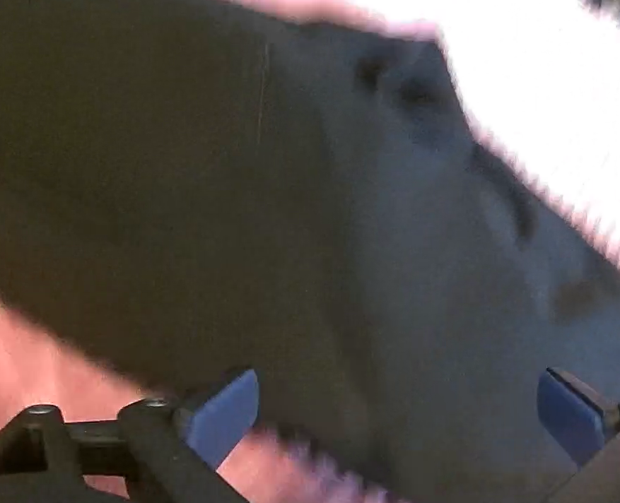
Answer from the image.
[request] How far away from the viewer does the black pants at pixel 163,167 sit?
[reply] 0.252 metres
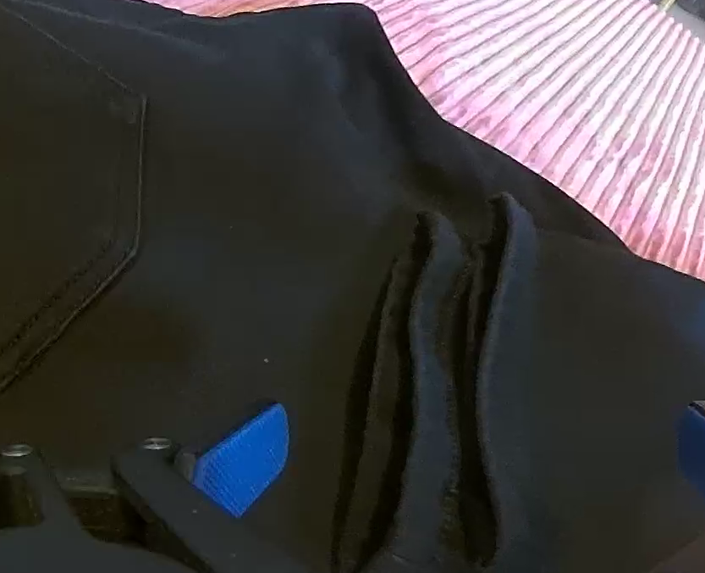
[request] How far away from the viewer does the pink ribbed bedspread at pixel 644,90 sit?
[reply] 0.517 metres
